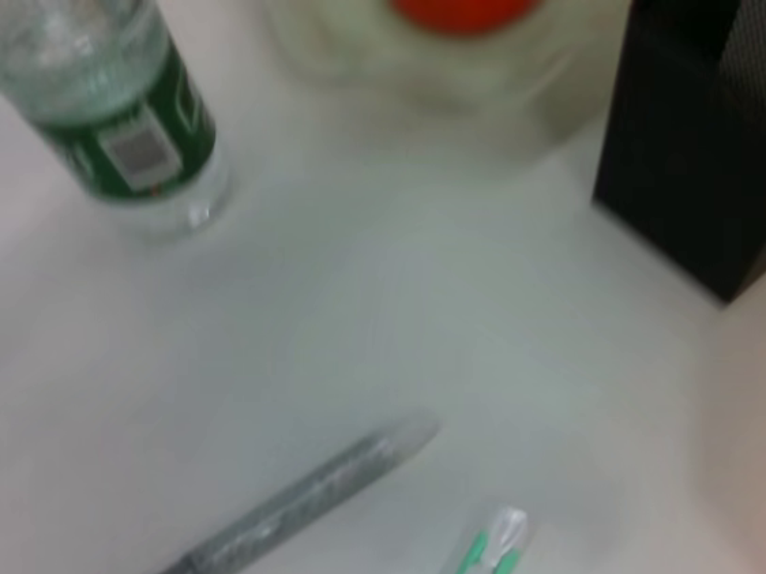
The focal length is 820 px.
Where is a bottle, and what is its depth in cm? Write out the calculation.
Position in the image: (123, 109)
Edges: (46, 141), (187, 72)
Apparent size = √((187 - 46)² + (141 - 72)²) = 157 px
Physical size ≈ 5.3 cm
Depth = focal length × physical size / apparent size = 820 × 5.3 / 157 = 27.7 cm
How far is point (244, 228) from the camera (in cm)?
34.2
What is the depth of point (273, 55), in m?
0.380
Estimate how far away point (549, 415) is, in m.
0.302
